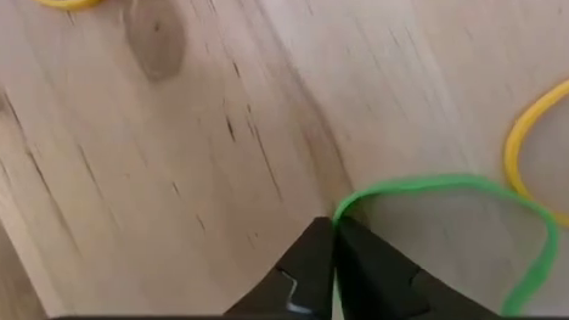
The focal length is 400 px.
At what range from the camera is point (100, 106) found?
0.105 metres

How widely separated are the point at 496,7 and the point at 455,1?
1.0 centimetres

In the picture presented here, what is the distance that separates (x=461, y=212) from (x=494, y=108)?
2.7 cm

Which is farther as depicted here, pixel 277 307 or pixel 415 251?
pixel 415 251

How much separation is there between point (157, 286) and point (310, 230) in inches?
1.83

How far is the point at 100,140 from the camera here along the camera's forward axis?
10.6cm

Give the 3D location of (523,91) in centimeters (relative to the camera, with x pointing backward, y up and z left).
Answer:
(-9.4, 1.7, -5.9)

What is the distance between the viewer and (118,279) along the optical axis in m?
0.109

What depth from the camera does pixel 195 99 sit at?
0.336 ft

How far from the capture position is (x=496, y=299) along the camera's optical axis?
100mm

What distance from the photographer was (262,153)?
102mm

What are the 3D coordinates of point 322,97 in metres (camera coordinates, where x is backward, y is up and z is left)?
(-0.099, 0.016, -0.010)

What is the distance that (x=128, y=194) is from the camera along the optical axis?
106mm

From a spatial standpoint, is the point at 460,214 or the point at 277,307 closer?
the point at 277,307

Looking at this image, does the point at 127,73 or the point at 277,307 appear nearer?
the point at 277,307

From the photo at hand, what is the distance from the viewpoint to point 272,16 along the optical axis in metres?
0.099

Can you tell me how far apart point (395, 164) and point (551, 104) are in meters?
0.041
